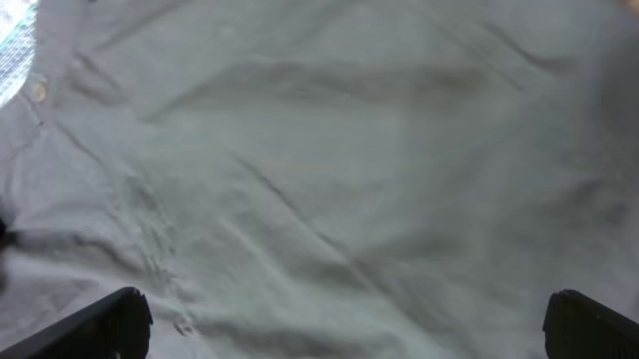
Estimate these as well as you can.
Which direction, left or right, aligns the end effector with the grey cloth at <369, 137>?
right

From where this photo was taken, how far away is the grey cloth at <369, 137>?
0.253 m

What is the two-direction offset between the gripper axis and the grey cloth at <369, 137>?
0.012 m right; 0.024 m down

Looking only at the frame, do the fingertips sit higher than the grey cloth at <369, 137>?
no

